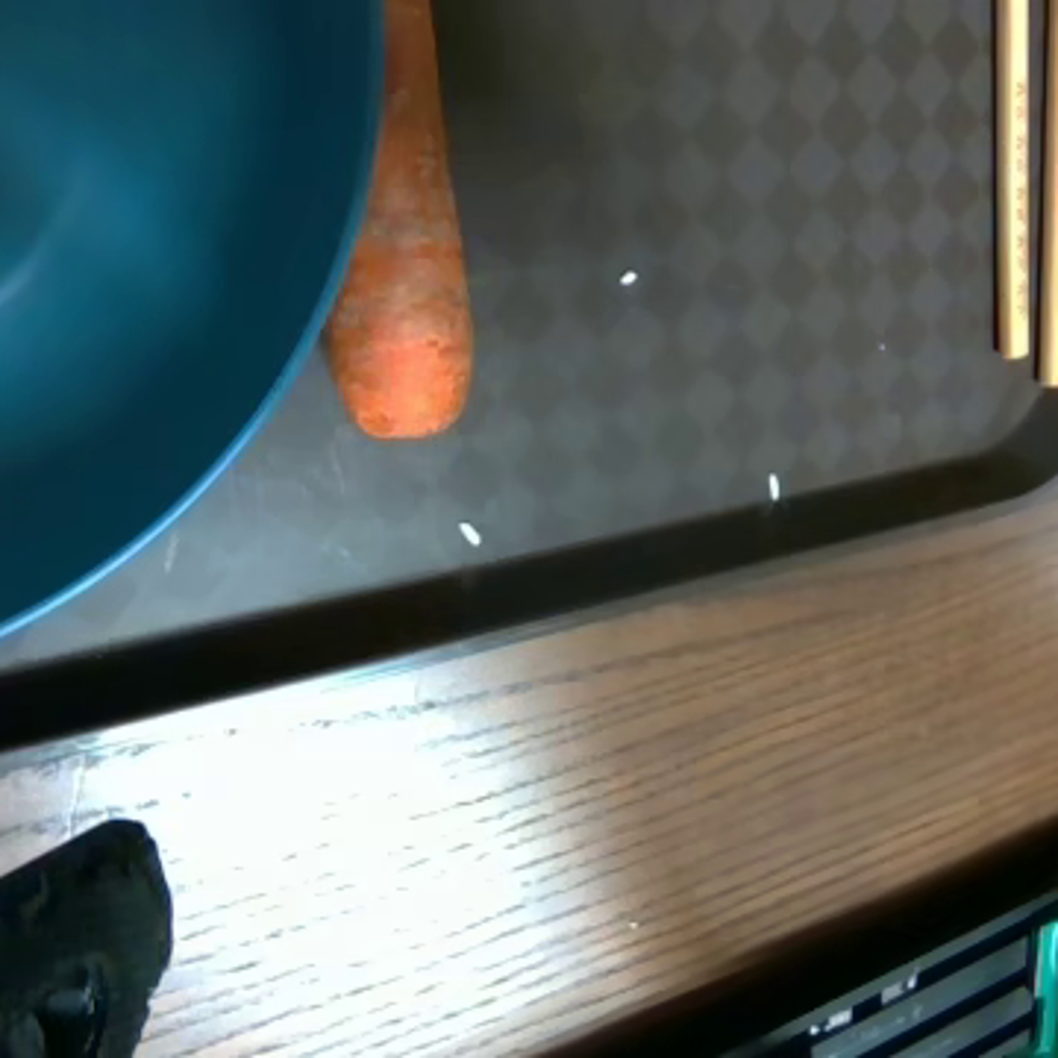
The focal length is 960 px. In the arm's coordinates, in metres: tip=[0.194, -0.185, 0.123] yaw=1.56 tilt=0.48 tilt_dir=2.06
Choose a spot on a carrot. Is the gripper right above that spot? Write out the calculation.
Carrot: pixel (404, 310)
Spot straight below the gripper: (358, 559)
Gap right in the picture ≈ 0.005 m
Gap up in the picture ≈ 0.054 m
Picture right, in the arm's axes = (cos(yaw), sin(yaw)) = (cos(1.56), sin(1.56)) = (0.011, 1.000)
Picture up, in the arm's axes = (-sin(yaw), cos(yaw)) = (-1.000, 0.011)
Move = gap right × picture right + gap up × picture up = 0.005 × (0.011, 1.000) + 0.054 × (-1.000, 0.011) = (-0.054, 0.006) m
Target = tip + move = (0.194, -0.185) + (-0.054, 0.006) = (0.140, -0.179) m
Distance to move = √((-0.054)² + 0.006²) = 0.054 m
Lined up (within 0.02 m)? 0.054 ≥ 0.02, so no
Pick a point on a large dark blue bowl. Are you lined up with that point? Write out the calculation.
Large dark blue bowl: pixel (10, 195)
Spot straight below the gripper: (358, 559)
Gap right in the picture ≈ -0.059 m
Gap up in the picture ≈ 0.073 m
Picture right, in the arm's axes = (cos(yaw), sin(yaw)) = (cos(1.56), sin(1.56)) = (0.011, 1.000)
Picture up, in the arm's axes = (-sin(yaw), cos(yaw)) = (-1.000, 0.011)
Move = gap right × picture right + gap up × picture up = -0.059 × (0.011, 1.000) + 0.073 × (-1.000, 0.011) = (-0.074, -0.058) m
Target = tip + move = (0.194, -0.185) + (-0.074, -0.058) = (0.120, -0.243) m
Distance to move = √((-0.074)² + (-0.058)²) = 0.094 m
Lined up (within 0.02 m)? 0.094 ≥ 0.02, so no
